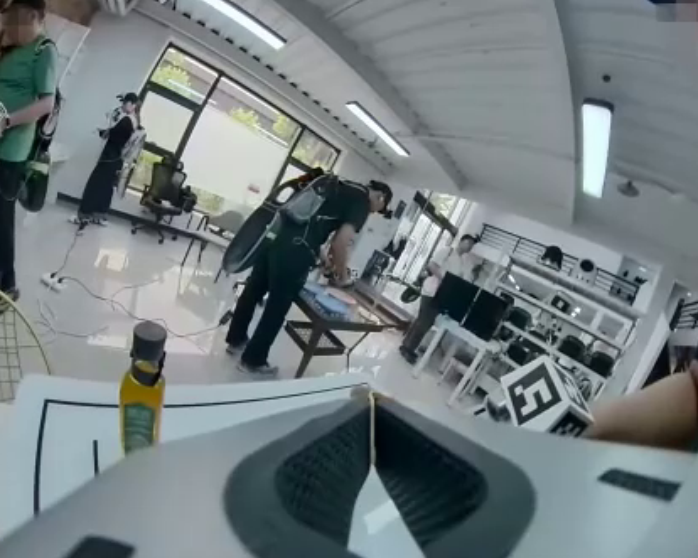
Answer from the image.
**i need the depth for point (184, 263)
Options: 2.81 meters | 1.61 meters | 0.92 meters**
2.81 meters

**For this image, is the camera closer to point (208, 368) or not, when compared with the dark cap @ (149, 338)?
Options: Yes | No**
No

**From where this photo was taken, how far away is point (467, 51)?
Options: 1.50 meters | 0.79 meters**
1.50 meters

